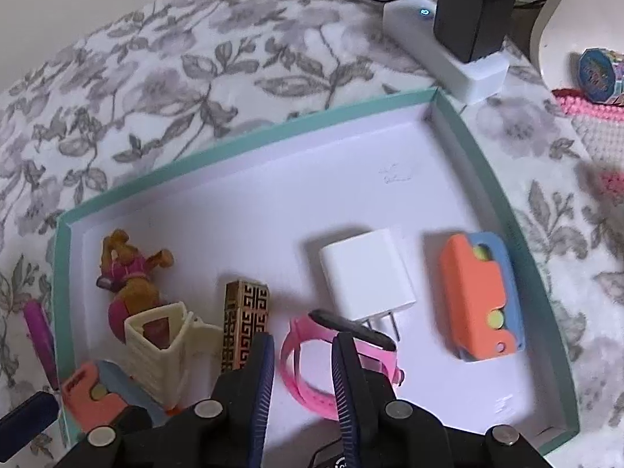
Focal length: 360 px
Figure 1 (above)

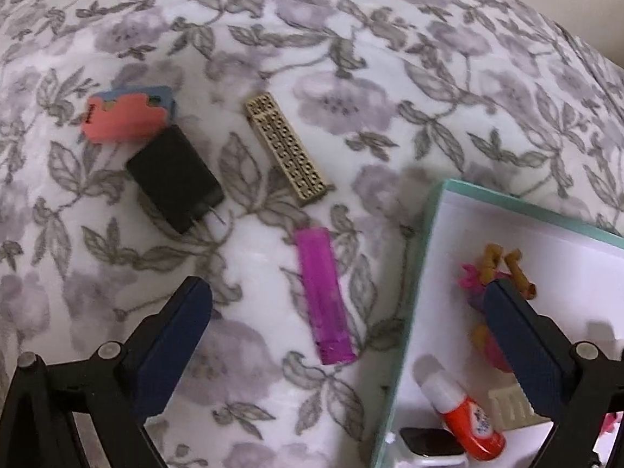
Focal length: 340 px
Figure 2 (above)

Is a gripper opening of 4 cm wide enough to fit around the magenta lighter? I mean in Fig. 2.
Yes
